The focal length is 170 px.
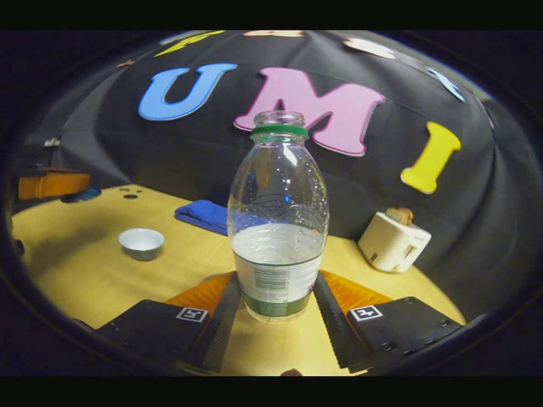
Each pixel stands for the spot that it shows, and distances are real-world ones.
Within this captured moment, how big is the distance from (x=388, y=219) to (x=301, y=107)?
1.553 ft

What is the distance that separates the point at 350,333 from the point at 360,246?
590mm

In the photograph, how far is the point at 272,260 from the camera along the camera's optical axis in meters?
0.094

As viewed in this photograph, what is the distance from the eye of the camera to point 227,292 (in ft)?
0.320

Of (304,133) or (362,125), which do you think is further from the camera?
(362,125)

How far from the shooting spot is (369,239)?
51.0 centimetres

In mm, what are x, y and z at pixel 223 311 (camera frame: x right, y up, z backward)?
(-28, -67, -74)

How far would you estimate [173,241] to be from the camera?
0.313m

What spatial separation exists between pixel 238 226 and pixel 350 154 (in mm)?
470

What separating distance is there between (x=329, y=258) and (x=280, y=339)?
312 mm

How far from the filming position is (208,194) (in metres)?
0.572

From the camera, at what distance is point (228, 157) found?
49.9 cm

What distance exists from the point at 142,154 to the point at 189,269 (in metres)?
0.563

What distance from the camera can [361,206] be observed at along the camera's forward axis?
525 millimetres

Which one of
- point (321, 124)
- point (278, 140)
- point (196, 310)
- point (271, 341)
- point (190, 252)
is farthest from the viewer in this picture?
point (321, 124)

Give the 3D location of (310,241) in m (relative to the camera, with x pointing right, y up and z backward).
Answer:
(0.023, -0.025, -0.096)

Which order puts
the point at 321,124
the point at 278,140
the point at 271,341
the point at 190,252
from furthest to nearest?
the point at 321,124, the point at 190,252, the point at 271,341, the point at 278,140

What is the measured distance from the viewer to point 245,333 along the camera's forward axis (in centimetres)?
15.1

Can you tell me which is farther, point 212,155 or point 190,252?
point 212,155

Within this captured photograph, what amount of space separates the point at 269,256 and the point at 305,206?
3.8cm

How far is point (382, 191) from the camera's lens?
0.486 m

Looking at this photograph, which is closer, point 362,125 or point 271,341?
point 271,341

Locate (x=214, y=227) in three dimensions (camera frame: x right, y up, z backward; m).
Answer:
(-0.145, -0.067, -0.413)
